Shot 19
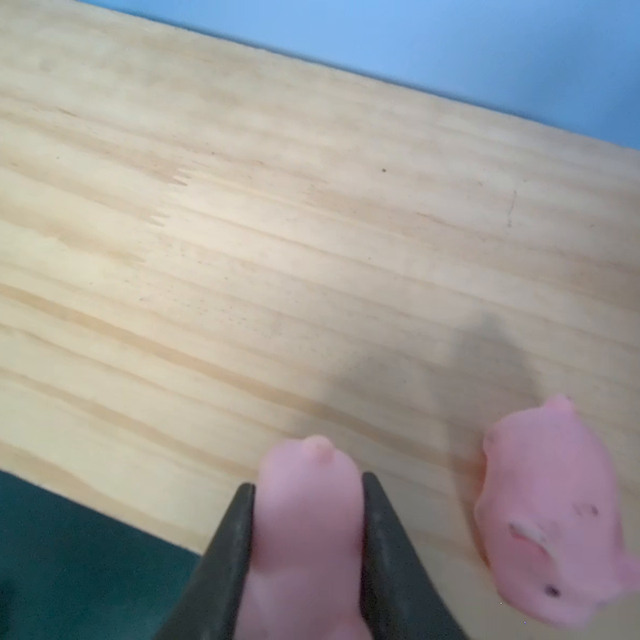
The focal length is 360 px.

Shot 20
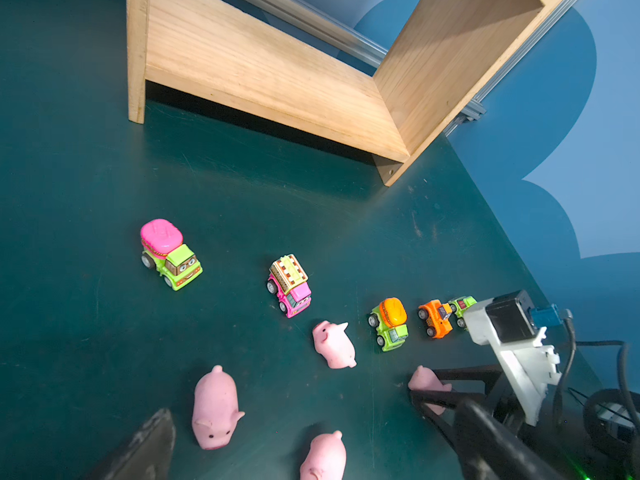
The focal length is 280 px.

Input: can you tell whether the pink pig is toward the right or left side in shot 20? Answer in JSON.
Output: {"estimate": "left"}
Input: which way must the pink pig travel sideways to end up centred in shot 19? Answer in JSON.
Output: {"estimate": "left"}
